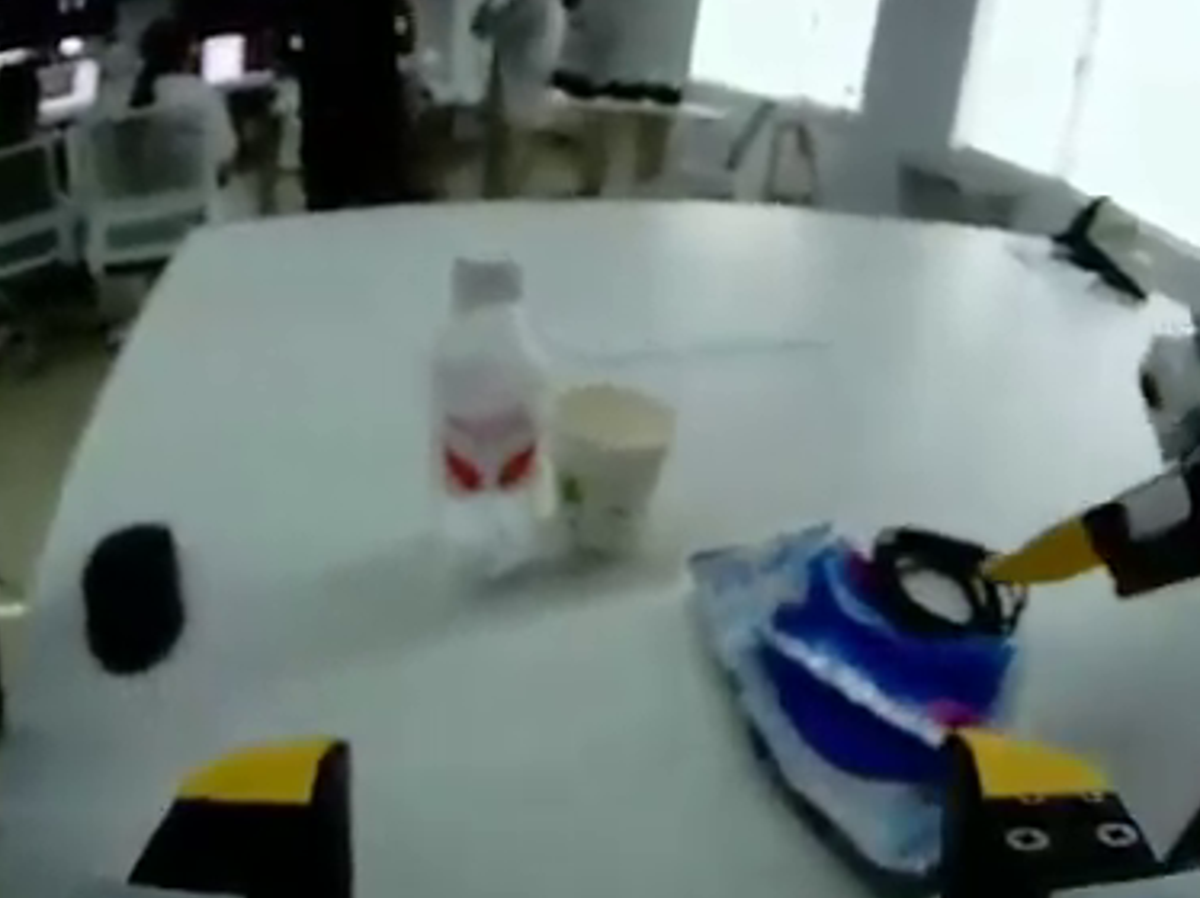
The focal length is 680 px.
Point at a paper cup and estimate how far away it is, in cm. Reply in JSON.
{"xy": [614, 434], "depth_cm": 37.0}
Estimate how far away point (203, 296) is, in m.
0.638
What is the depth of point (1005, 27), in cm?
222.8
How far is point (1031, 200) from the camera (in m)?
2.371
